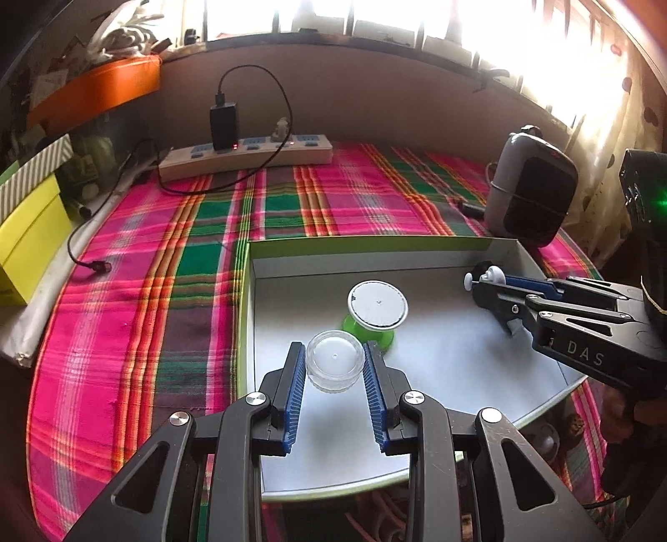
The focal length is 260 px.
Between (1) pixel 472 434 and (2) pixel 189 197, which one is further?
(2) pixel 189 197

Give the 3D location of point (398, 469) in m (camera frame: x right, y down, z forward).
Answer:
(0.034, 0.097, 0.105)

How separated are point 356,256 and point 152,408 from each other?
170 millimetres

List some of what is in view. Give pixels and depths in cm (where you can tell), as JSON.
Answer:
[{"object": "tray", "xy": [455, 258], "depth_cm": 20.0}, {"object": "clear jar", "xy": [334, 361]}, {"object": "green spool", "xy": [377, 310], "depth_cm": 13.5}]

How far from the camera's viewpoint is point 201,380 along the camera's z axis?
0.13 meters

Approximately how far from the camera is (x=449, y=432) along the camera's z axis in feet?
0.20

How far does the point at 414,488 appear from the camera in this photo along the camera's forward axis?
0.05m

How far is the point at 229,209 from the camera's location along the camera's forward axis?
0.24 meters

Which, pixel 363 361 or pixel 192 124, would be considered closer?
pixel 363 361

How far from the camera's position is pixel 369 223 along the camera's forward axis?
0.24 metres

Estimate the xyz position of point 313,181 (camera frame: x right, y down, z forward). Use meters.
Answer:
(-0.024, -0.123, 0.294)

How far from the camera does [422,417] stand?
0.07 m

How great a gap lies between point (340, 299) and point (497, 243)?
153mm

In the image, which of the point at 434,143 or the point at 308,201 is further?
the point at 434,143

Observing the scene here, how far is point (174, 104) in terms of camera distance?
1.082ft

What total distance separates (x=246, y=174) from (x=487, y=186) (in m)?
0.40

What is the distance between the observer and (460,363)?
15.0 centimetres

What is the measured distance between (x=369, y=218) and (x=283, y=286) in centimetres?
12.0
